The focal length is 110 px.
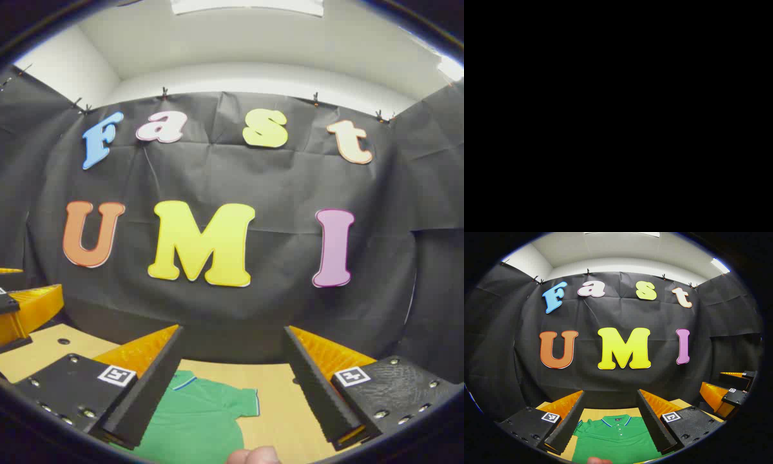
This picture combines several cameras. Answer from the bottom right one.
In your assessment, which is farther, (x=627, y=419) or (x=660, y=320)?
(x=660, y=320)

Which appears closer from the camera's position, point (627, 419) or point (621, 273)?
point (627, 419)

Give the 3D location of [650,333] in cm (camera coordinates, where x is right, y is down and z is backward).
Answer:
(21.5, -10.9, -66.0)

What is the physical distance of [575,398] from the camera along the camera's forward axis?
0.371 ft

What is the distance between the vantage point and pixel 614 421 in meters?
0.439

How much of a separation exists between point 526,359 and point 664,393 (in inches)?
40.94

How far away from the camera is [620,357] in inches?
24.42

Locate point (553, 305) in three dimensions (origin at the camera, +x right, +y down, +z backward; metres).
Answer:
(-0.503, -0.383, -0.623)

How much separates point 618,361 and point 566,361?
32.9 centimetres

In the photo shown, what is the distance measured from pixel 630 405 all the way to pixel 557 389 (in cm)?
52.1

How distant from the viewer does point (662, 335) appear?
66.9 cm

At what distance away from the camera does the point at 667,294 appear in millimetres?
714

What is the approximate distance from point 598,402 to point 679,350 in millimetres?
692

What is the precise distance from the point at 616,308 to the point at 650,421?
0.713 metres

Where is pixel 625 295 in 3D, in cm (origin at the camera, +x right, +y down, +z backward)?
(5.6, -45.6, -69.1)

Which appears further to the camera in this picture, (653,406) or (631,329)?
(631,329)

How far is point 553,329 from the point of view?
0.611 m

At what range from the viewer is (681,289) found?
699 millimetres

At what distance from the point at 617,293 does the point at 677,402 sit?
103.2 centimetres

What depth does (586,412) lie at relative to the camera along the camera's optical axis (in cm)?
51.1

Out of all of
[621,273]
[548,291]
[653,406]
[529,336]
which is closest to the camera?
[653,406]

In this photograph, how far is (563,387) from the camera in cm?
56.5

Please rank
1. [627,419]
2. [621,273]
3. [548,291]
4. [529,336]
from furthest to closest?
[621,273] → [548,291] → [529,336] → [627,419]
